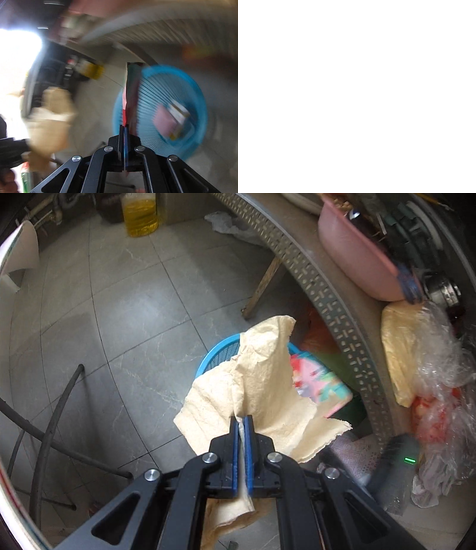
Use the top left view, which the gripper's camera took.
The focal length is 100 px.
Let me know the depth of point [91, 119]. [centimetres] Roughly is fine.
87 centimetres

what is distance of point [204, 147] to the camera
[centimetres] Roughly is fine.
23 centimetres

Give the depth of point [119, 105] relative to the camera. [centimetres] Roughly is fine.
35 centimetres

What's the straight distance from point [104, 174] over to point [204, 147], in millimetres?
363 millimetres

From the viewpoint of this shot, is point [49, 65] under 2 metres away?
yes

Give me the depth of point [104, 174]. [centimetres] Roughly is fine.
5 centimetres

